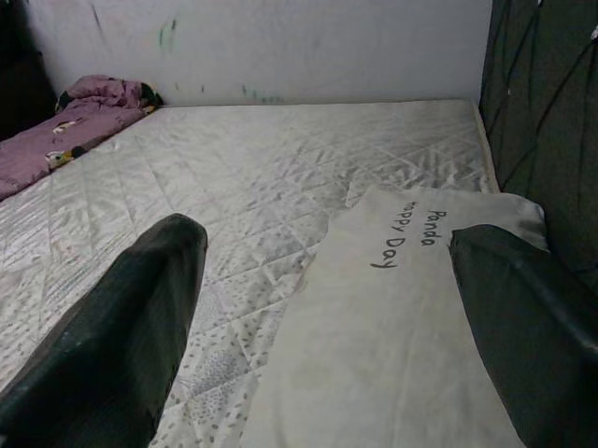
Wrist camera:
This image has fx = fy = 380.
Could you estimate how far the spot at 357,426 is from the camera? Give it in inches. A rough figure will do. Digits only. 12
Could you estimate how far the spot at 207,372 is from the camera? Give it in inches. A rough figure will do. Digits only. 21
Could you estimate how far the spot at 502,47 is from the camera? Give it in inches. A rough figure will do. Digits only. 35
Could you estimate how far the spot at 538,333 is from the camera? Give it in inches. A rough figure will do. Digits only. 3
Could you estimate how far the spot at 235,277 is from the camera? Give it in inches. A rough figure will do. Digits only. 27
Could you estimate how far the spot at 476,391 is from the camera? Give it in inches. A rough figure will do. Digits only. 12
